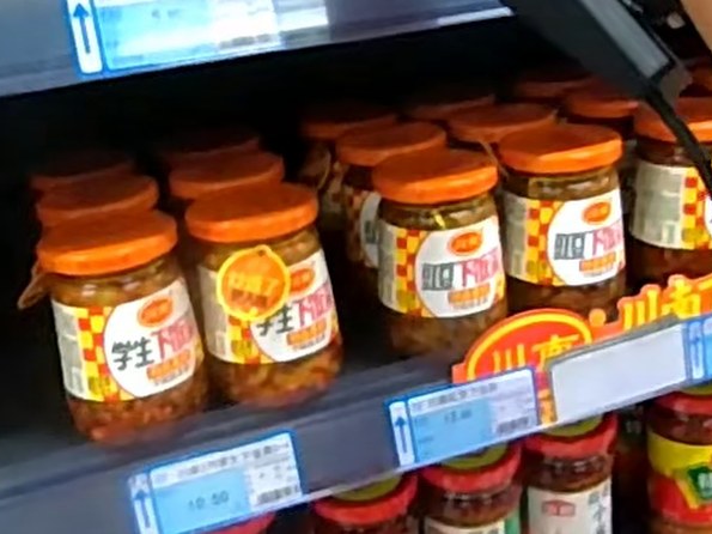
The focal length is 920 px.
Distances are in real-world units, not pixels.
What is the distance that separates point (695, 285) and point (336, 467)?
22.9 centimetres

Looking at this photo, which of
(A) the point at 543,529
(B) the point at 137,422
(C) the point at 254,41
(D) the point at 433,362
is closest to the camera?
(C) the point at 254,41

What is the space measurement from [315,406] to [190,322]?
80mm

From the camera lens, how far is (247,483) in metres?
0.461

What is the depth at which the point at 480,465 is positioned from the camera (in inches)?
21.33

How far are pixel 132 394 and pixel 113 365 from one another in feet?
0.056

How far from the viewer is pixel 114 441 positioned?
0.443 m

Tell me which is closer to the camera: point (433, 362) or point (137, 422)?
point (137, 422)

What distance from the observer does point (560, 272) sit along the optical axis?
0.499 meters

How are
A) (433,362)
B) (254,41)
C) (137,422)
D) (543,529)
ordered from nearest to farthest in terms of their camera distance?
(254,41) → (137,422) → (433,362) → (543,529)

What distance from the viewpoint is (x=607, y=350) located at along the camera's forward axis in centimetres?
49.8

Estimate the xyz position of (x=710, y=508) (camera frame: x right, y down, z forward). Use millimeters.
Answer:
(235, 160, 611)

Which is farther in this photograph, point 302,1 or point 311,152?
point 311,152

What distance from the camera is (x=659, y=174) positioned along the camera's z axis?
0.524 meters

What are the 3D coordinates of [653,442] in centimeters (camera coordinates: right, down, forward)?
(19.8, 11.6, 61.1)

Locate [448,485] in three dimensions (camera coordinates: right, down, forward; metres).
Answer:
(0.054, 0.128, 0.540)

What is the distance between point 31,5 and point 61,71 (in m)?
0.027

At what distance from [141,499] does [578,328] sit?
0.813 feet

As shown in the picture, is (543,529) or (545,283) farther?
(543,529)

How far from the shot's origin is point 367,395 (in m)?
0.487

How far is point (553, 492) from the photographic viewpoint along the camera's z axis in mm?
572

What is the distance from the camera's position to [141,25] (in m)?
0.368

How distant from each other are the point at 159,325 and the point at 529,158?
211mm
